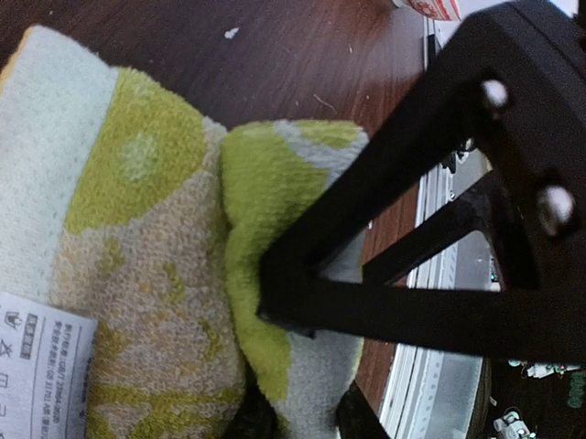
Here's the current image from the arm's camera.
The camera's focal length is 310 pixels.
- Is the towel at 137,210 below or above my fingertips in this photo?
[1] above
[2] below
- 1
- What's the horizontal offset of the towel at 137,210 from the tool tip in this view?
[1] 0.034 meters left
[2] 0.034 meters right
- 1
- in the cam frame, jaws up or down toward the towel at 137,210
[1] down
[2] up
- 2
